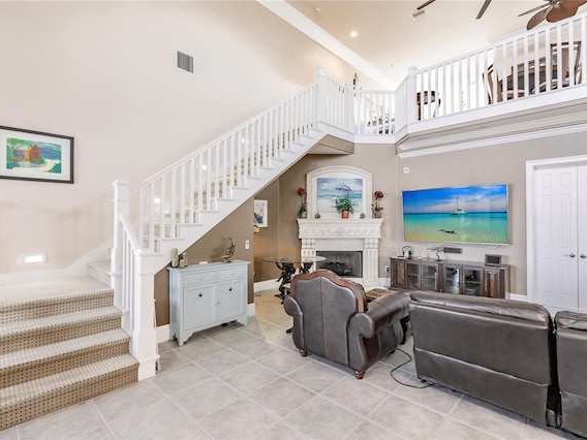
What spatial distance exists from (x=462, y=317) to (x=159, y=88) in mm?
5163

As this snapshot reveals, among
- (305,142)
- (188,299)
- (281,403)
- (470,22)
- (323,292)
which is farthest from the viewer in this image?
(470,22)

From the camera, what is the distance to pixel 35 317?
2.94 metres

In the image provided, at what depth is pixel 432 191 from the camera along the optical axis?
595cm

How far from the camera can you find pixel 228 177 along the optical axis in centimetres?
509

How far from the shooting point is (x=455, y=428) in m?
2.18

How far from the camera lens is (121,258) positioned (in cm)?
335

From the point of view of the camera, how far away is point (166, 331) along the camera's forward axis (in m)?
3.97

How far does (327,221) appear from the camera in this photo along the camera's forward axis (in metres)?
6.45

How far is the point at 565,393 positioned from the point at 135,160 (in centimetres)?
535

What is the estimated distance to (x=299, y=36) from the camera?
7.19 meters

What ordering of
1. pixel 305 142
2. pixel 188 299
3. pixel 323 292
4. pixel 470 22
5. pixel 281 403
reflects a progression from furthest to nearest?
pixel 470 22, pixel 305 142, pixel 188 299, pixel 323 292, pixel 281 403

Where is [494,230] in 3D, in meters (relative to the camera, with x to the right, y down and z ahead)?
(3.61, 0.19, 5.26)

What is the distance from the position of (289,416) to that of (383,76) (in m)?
9.84

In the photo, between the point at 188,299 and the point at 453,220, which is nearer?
the point at 188,299

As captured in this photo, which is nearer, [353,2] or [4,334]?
[4,334]

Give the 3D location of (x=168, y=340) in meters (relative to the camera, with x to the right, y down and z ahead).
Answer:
(-1.60, 1.56, 3.94)

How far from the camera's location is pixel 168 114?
497 centimetres

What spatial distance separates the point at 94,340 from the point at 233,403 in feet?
5.01

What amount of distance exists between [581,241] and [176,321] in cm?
610

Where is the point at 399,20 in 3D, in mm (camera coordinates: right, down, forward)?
(2398, -4511, 6695)

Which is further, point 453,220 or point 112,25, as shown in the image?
point 453,220

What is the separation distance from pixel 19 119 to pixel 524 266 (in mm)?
7614
